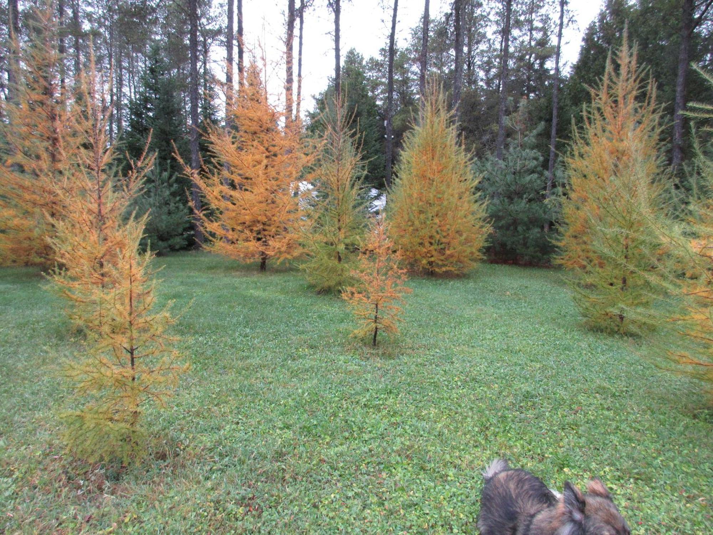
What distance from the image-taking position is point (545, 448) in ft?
11.5

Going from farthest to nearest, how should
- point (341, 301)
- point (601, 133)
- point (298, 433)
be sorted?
point (601, 133)
point (341, 301)
point (298, 433)

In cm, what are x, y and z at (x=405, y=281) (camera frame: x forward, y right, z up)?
(1195, 150, -44)

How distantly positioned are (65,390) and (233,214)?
795 cm

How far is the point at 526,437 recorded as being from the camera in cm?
369

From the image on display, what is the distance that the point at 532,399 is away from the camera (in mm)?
4473

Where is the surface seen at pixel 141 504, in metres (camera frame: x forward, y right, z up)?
(2.74, -1.50, -1.65)

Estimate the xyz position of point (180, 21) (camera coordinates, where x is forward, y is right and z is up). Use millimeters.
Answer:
(19781, -8884, 12406)

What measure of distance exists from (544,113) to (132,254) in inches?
1053

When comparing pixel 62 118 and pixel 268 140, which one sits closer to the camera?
pixel 62 118

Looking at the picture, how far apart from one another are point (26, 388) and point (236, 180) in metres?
8.50

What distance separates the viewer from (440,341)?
6543mm

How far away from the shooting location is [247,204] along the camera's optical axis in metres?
11.6

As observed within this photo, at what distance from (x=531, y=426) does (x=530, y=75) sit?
30.5 m

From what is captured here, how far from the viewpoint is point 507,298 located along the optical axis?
10109 millimetres

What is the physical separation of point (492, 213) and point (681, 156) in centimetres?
738

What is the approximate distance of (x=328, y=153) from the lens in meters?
11.6

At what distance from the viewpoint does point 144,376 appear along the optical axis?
301cm

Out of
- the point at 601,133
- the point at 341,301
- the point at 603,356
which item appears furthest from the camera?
the point at 601,133

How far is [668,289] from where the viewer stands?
389 cm

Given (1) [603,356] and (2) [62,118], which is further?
(2) [62,118]

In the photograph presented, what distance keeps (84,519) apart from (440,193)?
1169cm

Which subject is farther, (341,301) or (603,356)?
(341,301)
